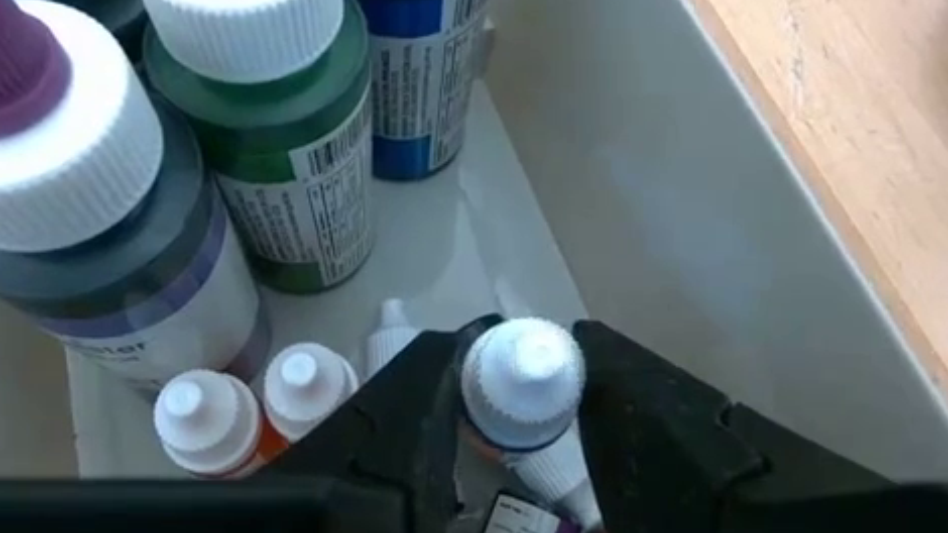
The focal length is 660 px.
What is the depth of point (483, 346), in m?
0.092
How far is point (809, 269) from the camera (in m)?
0.096
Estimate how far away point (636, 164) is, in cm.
13.3
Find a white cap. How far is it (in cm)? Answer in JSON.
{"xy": [523, 368], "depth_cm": 8.6}
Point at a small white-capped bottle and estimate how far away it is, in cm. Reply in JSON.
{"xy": [551, 471], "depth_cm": 14.0}
